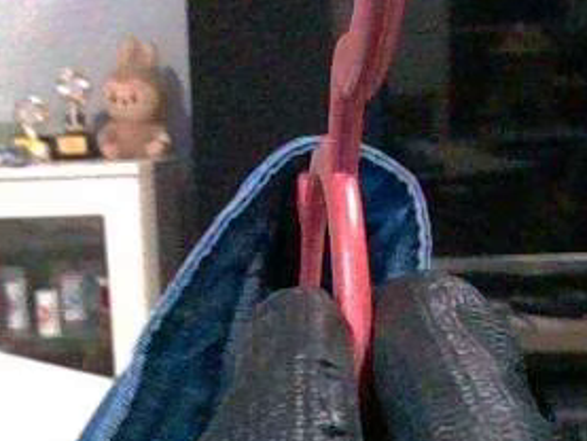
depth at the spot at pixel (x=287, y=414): 0.065 meters
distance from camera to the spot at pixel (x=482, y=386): 0.069 meters
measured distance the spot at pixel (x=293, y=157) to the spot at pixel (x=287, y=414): 0.077 meters
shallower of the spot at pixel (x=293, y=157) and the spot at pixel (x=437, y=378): The spot at pixel (x=437, y=378)
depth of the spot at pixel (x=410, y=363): 0.076 meters
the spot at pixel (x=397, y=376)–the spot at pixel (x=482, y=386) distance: 0.009 meters
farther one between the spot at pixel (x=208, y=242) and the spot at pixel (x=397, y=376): The spot at pixel (x=208, y=242)
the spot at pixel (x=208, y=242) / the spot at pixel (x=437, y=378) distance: 0.073 meters
